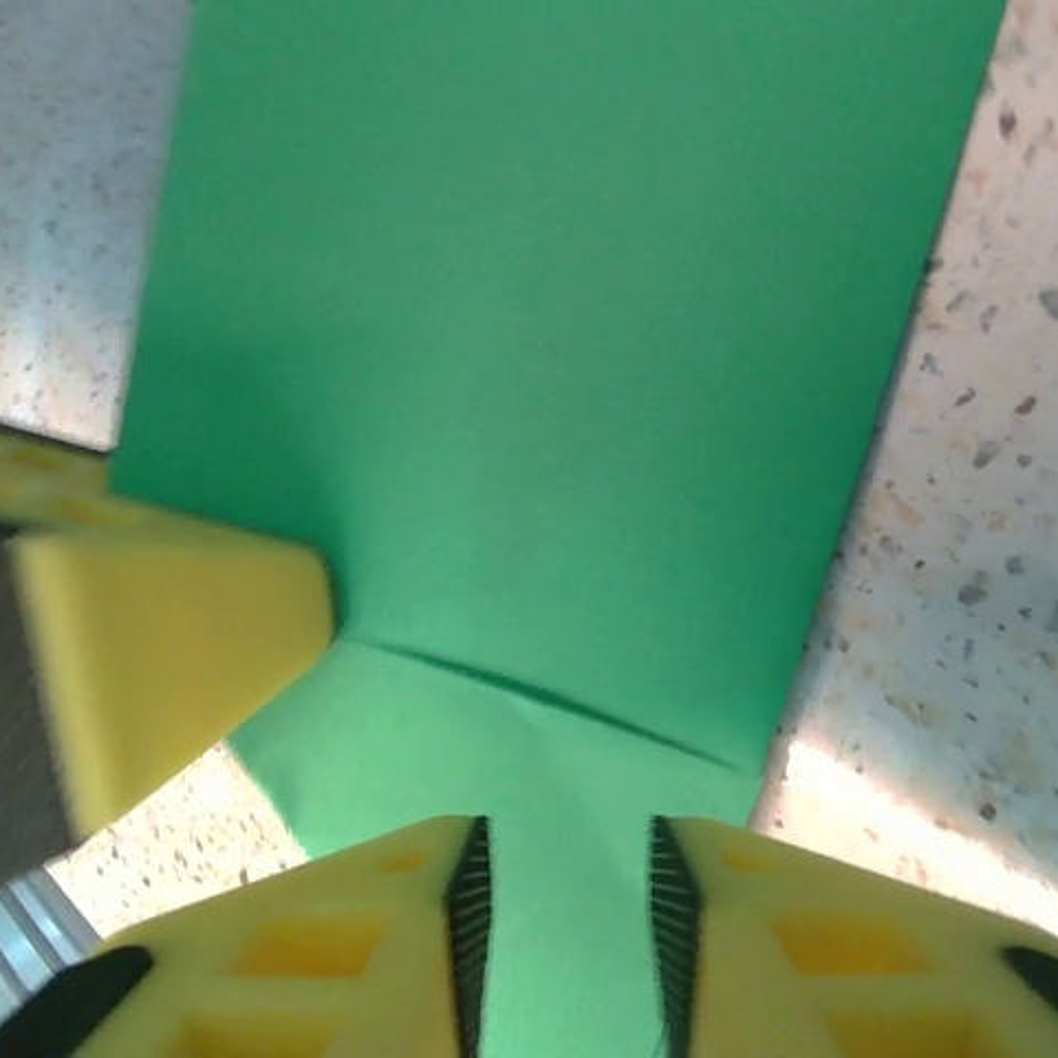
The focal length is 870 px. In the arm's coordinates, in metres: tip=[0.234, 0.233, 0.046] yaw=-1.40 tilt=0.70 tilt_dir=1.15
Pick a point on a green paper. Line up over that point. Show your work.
Green paper: at (411, 739)
Spot straight below the gripper: (715, 763)
Error right in the picture ≈ -0.038 m
Error up in the picture ≈ 0.003 m
Picture right, in the arm's axes = (cos(yaw), sin(yaw)) = (cos(-1.40), sin(-1.40)) = (0.170, -0.985)
Picture up, in the arm's axes = (-sin(yaw), cos(yaw)) = (0.985, 0.170)
Move = error right * picture right + error up * picture up = -0.038 * (0.170, -0.985) + 0.003 * (0.985, 0.170) = (-0.004, 0.038) m
Target = tip + move = (0.234, 0.233) + (-0.004, 0.038) = (0.230, 0.271) m
Distance to move = sqrt((-0.004)^2 + 0.038^2) = 0.038 m
Lined up already (within 0.02 m)? 0.038 >= 0.02, so no
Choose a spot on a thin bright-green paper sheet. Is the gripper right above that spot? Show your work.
Thin bright-green paper sheet: at (527, 296)
Spot straight below the gripper: (715, 763)
Error right in the picture ≈ -0.018 m
Error up in the picture ≈ 0.064 m
Picture right, in the arm's axes = (cos(yaw), sin(yaw)) = (cos(-1.40), sin(-1.40)) = (0.170, -0.985)
Picture up, in the arm's axes = (-sin(yaw), cos(yaw)) = (0.985, 0.170)
Move = error right * picture right + error up * picture up = -0.018 * (0.170, -0.985) + 0.064 * (0.985, 0.170) = (0.060, 0.029) m
Target = tip + move = (0.234, 0.233) + (0.060, 0.029) = (0.294, 0.262) m
Distance to move = sqrt(0.060^2 + 0.029^2) = 0.067 m
Lined up (within 0.02 m)? 0.067 >= 0.02, so no
